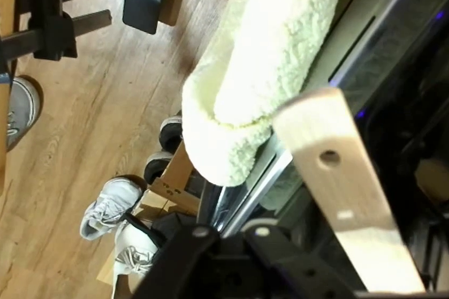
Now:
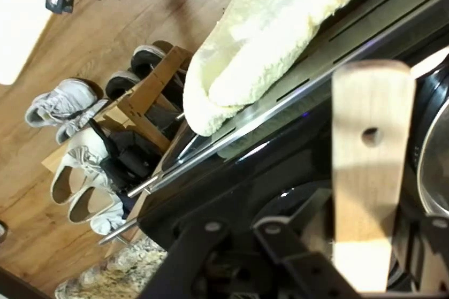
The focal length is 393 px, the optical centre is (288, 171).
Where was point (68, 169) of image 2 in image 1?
[123, 277]
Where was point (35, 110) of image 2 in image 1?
[87, 222]
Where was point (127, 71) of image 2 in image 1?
[161, 152]
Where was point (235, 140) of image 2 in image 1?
[280, 176]
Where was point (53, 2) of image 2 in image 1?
out of view
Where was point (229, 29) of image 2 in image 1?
[230, 35]
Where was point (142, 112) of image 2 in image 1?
[180, 188]
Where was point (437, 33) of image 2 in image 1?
out of view
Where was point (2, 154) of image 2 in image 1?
[74, 276]
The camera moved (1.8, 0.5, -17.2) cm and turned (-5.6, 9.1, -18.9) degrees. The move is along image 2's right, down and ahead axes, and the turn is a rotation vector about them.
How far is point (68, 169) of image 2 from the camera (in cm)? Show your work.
Same point in image 1: (123, 277)
Lens distortion: small
Without the rotation = (123, 277) rotated by (5.6, -9.1, 18.9) degrees = (26, 171)
Disparity in x = 26 - 68 = -42 px
Pixels from centre = 26 - 288 = -262 px
Depth = (focal length * move right - pixels from centre * move ahead) / disparity = (393 * 1.8 - (-262) * (-17.2)) / (-42) = (707.4 - 4506.4) / (-42) = -3799 / (-42) = 90.5 cm
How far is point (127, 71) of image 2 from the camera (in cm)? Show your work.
Same point in image 1: (161, 152)
Lens distortion: small
Without the rotation = (161, 152) rotated by (5.6, -9.1, 18.9) degrees = (107, 57)
Disparity in x = 107 - 127 = -20 px
Pixels from centre = 107 - 288 = -181 px
Depth = (focal length * move right - pixels from centre * move ahead) / disparity = (393 * 1.8 - (-181) * (-17.2)) / (-20) = (707.4 - 3113.2) / (-20) = -2405.8 / (-20) = 120.3 cm
